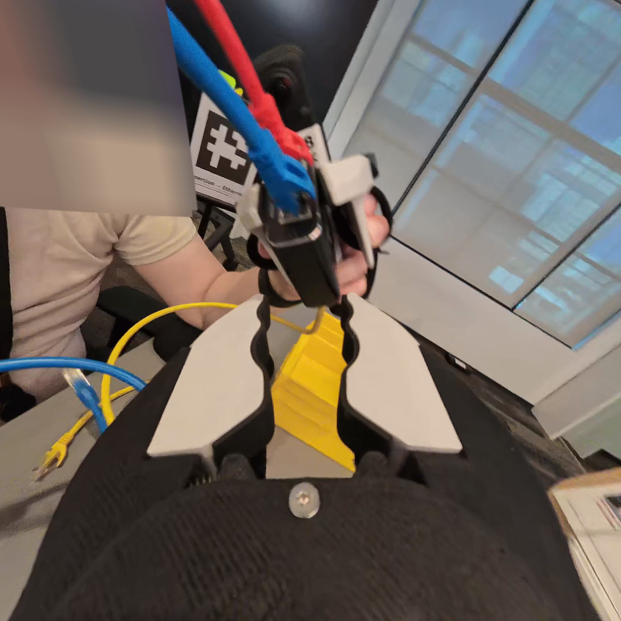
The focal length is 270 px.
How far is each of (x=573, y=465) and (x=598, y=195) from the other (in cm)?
236.2

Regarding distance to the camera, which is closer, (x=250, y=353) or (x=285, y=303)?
(x=250, y=353)

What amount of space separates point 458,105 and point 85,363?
311.7 cm

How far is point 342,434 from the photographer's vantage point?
0.254 feet

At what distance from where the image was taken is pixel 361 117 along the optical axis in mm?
2513

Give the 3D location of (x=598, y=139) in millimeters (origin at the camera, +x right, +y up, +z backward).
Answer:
(2302, 1364, -2192)

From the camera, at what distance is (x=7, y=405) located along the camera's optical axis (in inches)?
11.90

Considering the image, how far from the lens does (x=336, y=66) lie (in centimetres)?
116.0

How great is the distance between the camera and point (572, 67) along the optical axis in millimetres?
2079

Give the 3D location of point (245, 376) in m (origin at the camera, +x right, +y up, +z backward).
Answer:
(-0.020, -0.020, -0.081)

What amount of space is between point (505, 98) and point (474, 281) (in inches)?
60.22

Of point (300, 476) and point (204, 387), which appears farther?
point (300, 476)

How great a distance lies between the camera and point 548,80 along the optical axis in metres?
2.138

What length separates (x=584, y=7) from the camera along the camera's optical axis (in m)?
1.952

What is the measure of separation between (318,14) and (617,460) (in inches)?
189.06

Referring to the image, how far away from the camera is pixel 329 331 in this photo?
527 millimetres

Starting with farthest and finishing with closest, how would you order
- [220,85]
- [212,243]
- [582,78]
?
[582,78]
[212,243]
[220,85]

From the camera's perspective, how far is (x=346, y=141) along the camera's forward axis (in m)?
2.545

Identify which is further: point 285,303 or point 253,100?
point 285,303

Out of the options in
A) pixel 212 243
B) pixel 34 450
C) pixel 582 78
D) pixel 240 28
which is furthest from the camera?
pixel 582 78

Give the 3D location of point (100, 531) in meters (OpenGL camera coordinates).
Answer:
(-0.039, -0.041, -0.049)

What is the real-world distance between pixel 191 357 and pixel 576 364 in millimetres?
3840

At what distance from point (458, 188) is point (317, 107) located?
1.876 meters
